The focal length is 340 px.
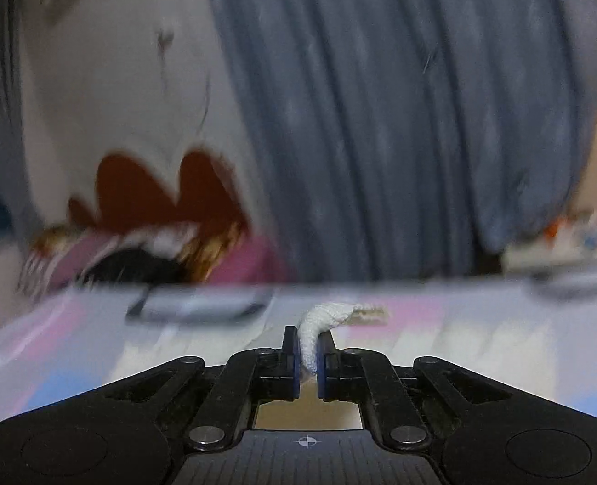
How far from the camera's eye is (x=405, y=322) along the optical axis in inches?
13.11

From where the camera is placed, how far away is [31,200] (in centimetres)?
161.7

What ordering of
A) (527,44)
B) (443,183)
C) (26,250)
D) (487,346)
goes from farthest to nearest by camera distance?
1. (26,250)
2. (443,183)
3. (527,44)
4. (487,346)

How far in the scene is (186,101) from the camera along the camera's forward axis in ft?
4.46

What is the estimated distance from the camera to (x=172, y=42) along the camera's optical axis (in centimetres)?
124.7

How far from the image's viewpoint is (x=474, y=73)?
880 mm

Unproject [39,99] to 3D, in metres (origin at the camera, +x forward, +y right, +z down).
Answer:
(1.655, -1.763, -0.982)

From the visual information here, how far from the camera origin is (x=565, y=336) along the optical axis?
232mm

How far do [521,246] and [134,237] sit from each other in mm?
1530

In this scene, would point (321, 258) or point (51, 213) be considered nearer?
point (321, 258)

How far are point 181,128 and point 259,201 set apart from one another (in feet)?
1.67

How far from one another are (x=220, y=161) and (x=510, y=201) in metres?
1.13

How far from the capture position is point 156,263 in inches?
39.93

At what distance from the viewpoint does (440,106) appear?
997 millimetres

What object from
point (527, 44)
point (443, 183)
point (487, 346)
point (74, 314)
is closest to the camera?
point (487, 346)

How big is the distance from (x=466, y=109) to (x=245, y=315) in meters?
0.96

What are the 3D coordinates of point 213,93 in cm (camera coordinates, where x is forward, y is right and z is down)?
(130.7, -35.9, -63.3)

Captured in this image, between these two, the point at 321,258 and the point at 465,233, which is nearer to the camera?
the point at 465,233

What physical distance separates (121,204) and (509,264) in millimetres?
1806

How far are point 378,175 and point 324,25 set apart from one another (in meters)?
0.56

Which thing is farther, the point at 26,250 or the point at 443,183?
the point at 26,250

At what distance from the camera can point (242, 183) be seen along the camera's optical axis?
1399 mm

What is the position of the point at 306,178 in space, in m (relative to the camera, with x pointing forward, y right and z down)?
(1.211, 0.029, -0.230)
